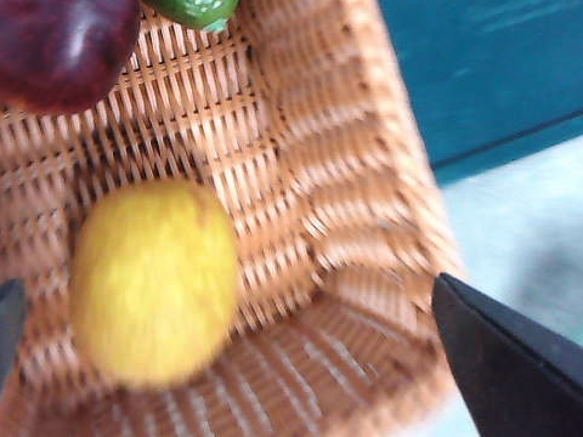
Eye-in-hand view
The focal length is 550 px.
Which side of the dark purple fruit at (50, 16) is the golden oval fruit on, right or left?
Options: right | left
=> right
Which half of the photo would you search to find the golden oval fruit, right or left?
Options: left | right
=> left
